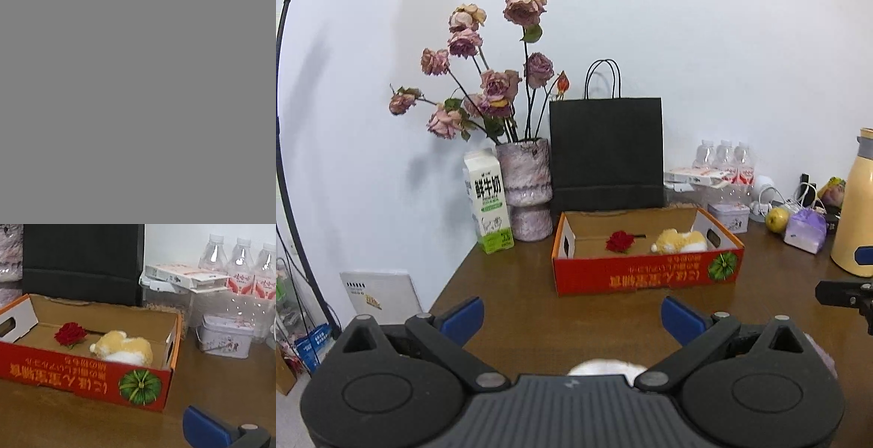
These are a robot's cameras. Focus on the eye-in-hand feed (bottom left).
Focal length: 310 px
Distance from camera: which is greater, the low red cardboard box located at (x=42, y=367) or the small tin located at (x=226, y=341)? The small tin
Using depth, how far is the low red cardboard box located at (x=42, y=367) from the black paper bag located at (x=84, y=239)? Roughly 28.9 cm
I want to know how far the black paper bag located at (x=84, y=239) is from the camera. Roughly 58.6 cm
